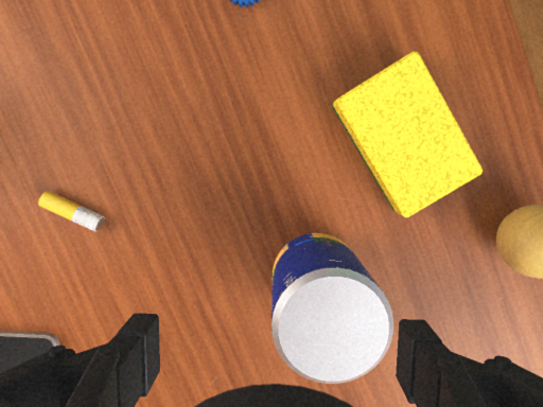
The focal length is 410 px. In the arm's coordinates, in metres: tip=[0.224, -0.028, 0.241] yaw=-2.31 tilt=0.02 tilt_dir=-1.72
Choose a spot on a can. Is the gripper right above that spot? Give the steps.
Can: pixel (328, 311)
Spot straight below the gripper: (275, 237)
Error right in the picture ≈ 0.032 m
Error up in the picture ≈ -0.020 m
Picture right, in the arm's axes = (cos(yaw), sin(yaw)) = (cos(-2.31), sin(-2.31)) = (-0.674, -0.739)
Picture up, in the arm's axes = (-sin(yaw), cos(yaw)) = (0.739, -0.674)
Move = error right × picture right + error up × picture up = 0.032 × (-0.674, -0.739) + (-0.020) × (0.739, -0.674) = (-0.036, -0.010) m
New position = tip + move = (0.224, -0.028) + (-0.036, -0.010) = (0.188, -0.038) m
Distance to move = √((-0.036)² + (-0.010)²) = 0.037 m
Lined up (within 0.02 m)? 0.037 ≥ 0.02, so no
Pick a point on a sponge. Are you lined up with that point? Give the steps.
Sponge: pixel (407, 136)
Spot straight below the gripper: (275, 237)
Error right in the picture ≈ 0.097 m
Error up in the picture ≈ 0.086 m
Picture right, in the arm's axes = (cos(yaw), sin(yaw)) = (cos(-2.31), sin(-2.31)) = (-0.674, -0.739)
Picture up, in the arm's axes = (-sin(yaw), cos(yaw)) = (0.739, -0.674)
Move = error right × picture right + error up × picture up = 0.097 × (-0.674, -0.739) + 0.086 × (0.739, -0.674) = (-0.002, -0.130) m
New position = tip + move = (0.224, -0.028) + (-0.002, -0.130) = (0.222, -0.158) m
Distance to move = √((-0.002)² + (-0.130)²) = 0.130 m
Lined up (within 0.02 m)? 0.130 ≥ 0.02, so no
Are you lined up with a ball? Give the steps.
Ball: pixel (523, 241)
Spot straight below the gripper: (275, 237)
Error right in the picture ≈ 0.182 m
Error up in the picture ≈ 0.011 m
Picture right, in the arm's axes = (cos(yaw), sin(yaw)) = (cos(-2.31), sin(-2.31)) = (-0.674, -0.739)
Picture up, in the arm's axes = (-sin(yaw), cos(yaw)) = (0.739, -0.674)
Move = error right × picture right + error up × picture up = 0.182 × (-0.674, -0.739) + 0.011 × (0.739, -0.674) = (-0.115, -0.142) m
New position = tip + move = (0.224, -0.028) + (-0.115, -0.142) = (0.109, -0.170) m
Distance to move = √((-0.115)² + (-0.142)²) = 0.183 m
Lined up (within 0.02 m)? 0.183 ≥ 0.02, so no
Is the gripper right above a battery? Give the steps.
Battery: pixel (71, 210)
Spot straight below the gripper: (275, 237)
Error right in the picture ≈ -0.166 m
Error up in the picture ≈ 0.022 m
Picture right, in the arm's axes = (cos(yaw), sin(yaw)) = (cos(-2.31), sin(-2.31)) = (-0.674, -0.739)
Picture up, in the arm's axes = (-sin(yaw), cos(yaw)) = (0.739, -0.674)
Move = error right × picture right + error up × picture up = -0.166 × (-0.674, -0.739) + 0.022 × (0.739, -0.674) = (0.128, 0.108) m
New position = tip + move = (0.224, -0.028) + (0.128, 0.108) = (0.352, 0.080) m
Distance to move = √(0.128² + 0.108²) = 0.167 m
Lined up (within 0.02 m)? 0.167 ≥ 0.02, so no
